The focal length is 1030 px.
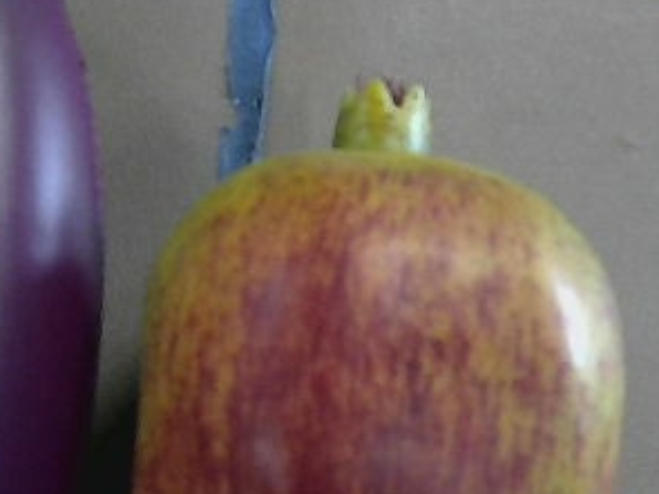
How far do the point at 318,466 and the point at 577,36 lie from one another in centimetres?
13.9

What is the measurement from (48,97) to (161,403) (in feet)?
0.203

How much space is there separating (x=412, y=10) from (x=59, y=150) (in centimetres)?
9.0

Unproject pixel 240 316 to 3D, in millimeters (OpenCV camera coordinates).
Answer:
(-11, 9, 128)

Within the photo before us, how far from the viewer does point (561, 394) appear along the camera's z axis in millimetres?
130

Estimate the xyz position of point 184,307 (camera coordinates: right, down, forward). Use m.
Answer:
(-0.019, 0.008, 0.135)

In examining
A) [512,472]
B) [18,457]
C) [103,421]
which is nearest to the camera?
[512,472]

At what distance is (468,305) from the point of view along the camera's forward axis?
128 millimetres

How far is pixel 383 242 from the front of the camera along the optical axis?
130 millimetres

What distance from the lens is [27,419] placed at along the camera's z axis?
0.153m

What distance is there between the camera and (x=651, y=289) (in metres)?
0.215

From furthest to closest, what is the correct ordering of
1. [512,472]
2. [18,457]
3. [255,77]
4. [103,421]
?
[255,77] → [103,421] → [18,457] → [512,472]

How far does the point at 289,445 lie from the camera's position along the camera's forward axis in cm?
12.3

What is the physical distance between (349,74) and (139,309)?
0.066 meters

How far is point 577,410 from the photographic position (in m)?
0.130

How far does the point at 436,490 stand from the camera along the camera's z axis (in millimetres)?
124

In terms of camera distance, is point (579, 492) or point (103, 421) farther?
point (103, 421)

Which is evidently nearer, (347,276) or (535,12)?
(347,276)

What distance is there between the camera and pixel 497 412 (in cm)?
12.6

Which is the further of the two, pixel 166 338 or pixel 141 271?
pixel 141 271

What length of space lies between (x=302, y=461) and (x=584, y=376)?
3.8 cm

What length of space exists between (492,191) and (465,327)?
22 mm

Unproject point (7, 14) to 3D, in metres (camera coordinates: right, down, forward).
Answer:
(-0.053, -0.038, 0.171)
